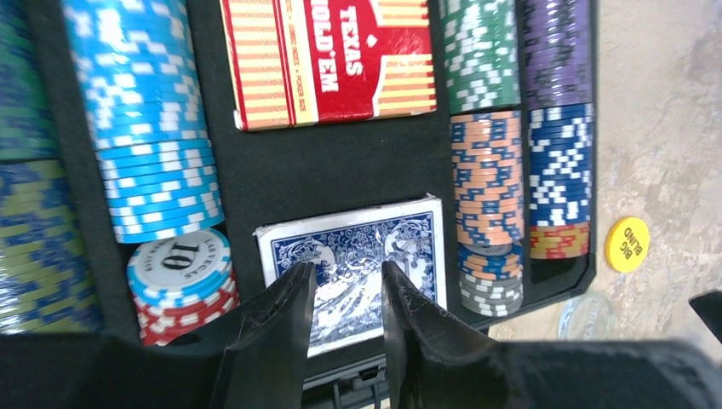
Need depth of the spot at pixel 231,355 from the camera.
Maybe 62 millimetres.
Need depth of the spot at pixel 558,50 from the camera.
Maybe 190 millimetres.
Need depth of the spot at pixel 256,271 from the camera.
Maybe 163 millimetres.
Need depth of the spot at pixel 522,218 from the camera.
Maybe 195 millimetres.
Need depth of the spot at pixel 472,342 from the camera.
Maybe 71 millimetres.
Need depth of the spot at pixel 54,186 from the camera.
Maybe 129 millimetres.
